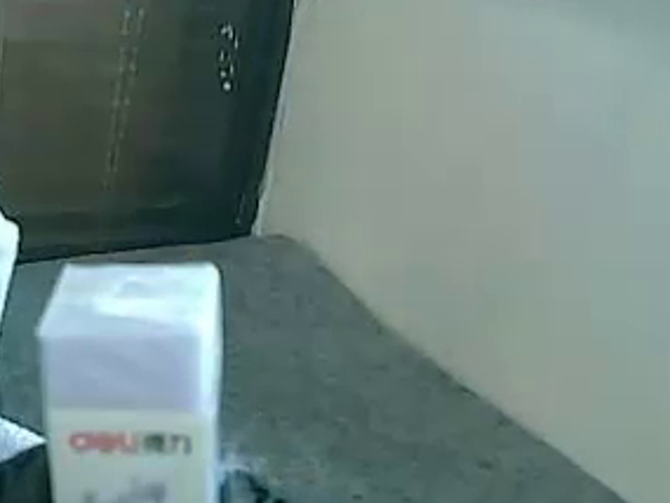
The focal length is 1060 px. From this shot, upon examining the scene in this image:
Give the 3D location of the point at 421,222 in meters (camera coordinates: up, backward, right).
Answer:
(0.017, -0.638, 0.051)

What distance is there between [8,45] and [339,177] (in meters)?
0.223

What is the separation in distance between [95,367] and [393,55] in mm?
561

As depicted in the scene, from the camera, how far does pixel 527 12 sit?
0.564 meters

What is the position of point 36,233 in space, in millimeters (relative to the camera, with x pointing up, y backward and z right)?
(12, -670, -193)

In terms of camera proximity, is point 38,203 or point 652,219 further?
point 38,203

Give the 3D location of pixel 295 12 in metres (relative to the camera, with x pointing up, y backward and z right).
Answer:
(0.159, -0.712, -0.027)

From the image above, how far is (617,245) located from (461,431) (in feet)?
0.408

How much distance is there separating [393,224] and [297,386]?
132mm

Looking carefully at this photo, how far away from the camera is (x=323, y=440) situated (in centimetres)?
53.5

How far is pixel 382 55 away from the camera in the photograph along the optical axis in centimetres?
65.0

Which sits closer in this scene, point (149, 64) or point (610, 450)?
point (610, 450)

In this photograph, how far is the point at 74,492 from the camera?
0.346 ft

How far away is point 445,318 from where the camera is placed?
629 millimetres

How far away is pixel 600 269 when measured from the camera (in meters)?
0.545

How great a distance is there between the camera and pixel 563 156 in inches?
21.87

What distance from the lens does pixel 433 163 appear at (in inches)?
24.59

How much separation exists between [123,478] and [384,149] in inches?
22.03

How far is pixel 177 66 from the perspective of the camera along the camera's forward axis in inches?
26.79

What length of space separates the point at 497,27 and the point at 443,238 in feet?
0.400
